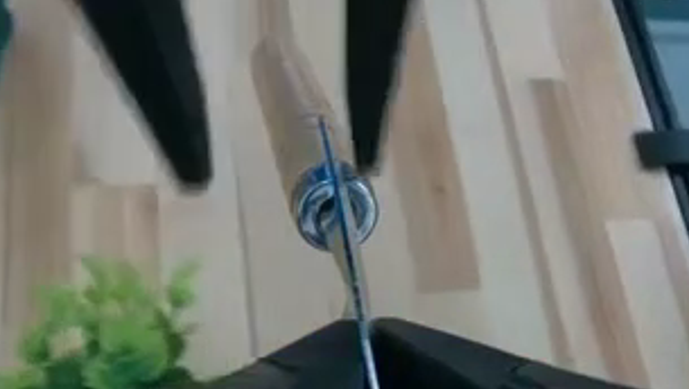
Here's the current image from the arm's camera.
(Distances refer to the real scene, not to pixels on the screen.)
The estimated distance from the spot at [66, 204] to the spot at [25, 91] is 7.4 centimetres.
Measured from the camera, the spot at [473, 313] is 40.8 centimetres away.
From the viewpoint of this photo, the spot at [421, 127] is 45.2 centimetres away.
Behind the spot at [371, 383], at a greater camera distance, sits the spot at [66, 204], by 29.6 centimetres.
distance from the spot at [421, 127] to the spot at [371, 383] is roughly 37.3 centimetres
